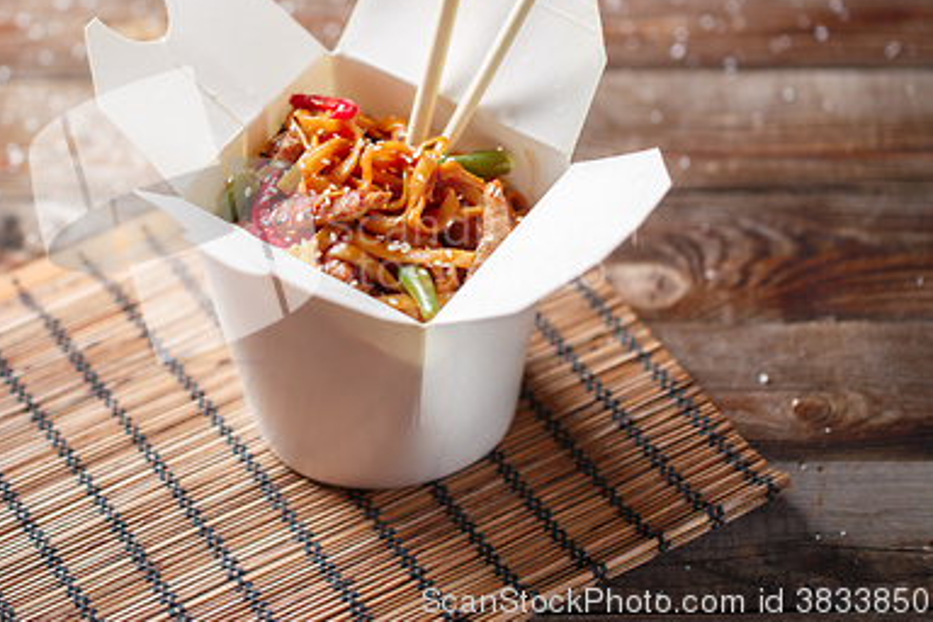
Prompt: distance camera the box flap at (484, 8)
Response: 46.5 cm

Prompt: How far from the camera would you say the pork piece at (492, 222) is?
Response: 44.7 cm

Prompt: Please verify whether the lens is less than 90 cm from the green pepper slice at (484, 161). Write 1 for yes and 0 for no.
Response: 1

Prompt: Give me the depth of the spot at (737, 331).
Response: 54.5 cm

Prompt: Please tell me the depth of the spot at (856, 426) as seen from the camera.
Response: 51.2 cm

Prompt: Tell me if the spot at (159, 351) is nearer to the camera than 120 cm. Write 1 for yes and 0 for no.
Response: 1

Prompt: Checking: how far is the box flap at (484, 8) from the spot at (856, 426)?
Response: 19.5 cm

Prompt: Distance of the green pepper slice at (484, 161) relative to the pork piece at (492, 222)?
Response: 2.5 cm

